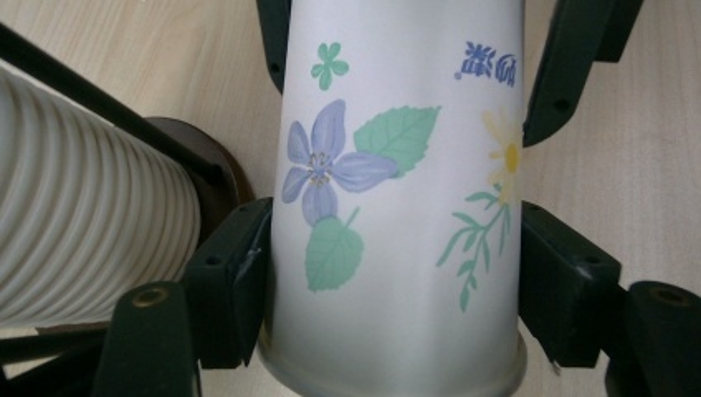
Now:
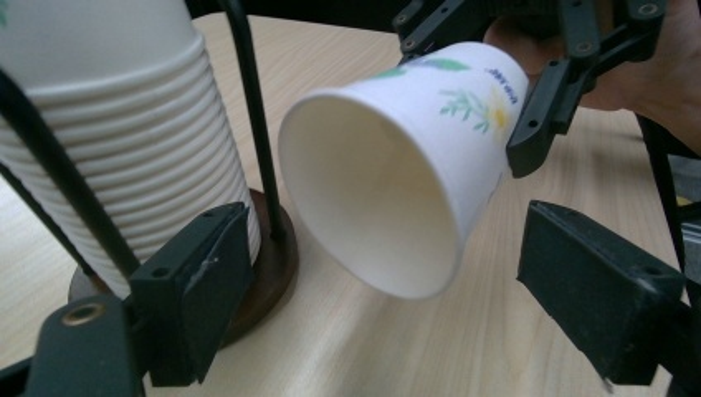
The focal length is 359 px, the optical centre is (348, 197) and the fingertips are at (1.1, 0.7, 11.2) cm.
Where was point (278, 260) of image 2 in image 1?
[225, 205]
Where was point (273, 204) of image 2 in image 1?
[181, 153]
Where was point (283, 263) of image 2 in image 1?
[230, 204]
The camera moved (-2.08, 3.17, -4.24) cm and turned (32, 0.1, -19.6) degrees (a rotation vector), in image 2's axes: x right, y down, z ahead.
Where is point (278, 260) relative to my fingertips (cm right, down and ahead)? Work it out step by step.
Same point in image 1: (225, 205)
Lens distortion: small
With the camera's turn undone = (225, 205) rotated by (-32, -0.1, 19.6) degrees = (173, 374)
Disparity in y = 374 - 260 = 114 px
Pixels from centre = 374 - 197 = 177 px
Depth = (focal length * move down - pixels from centre * move ahead) / disparity = (359 * 3.17 - 177 * (-4.24)) / 114 = (1138.03 - (-750.48)) / 114 = 1888.51 / 114 = 16.6 cm
Right of the camera = (x - centre x) * depth / focal length = (278 - 348) * 16.6 / 359 = -3.2 cm
Down from the camera = (y - centre y) * depth / focal length = (260 - 197) * 16.6 / 359 = 2.9 cm
Offset = (right, down, depth) - fingertips = (-3.2, 2.9, 16.6) - (1.1, 0.7, 11.2) = (-4.3, 2.2, 5.4) cm
Between the fingers? no
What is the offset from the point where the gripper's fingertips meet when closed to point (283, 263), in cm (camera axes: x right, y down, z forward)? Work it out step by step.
Same point in image 1: (230, 204)
Lens distortion: small
With the camera's turn undone = (230, 204) rotated by (-32, -0.1, 19.6) degrees = (179, 375)
Disparity in y = 375 - 263 = 112 px
Pixels from centre = 375 - 197 = 178 px
Depth = (focal length * move down - pixels from centre * move ahead) / disparity = (359 * 3.17 - 178 * (-4.24)) / 112 = (1138.03 - (-754.72)) / 112 = 1892.75 / 112 = 16.9 cm
Right of the camera = (x - centre x) * depth / focal length = (283 - 348) * 16.9 / 359 = -3.1 cm
Down from the camera = (y - centre y) * depth / focal length = (263 - 197) * 16.9 / 359 = 3.1 cm
Offset = (right, down, depth) - fingertips = (-3.1, 3.1, 16.9) - (1.1, 0.7, 11.2) = (-4.2, 2.4, 5.7) cm
Between the fingers? no
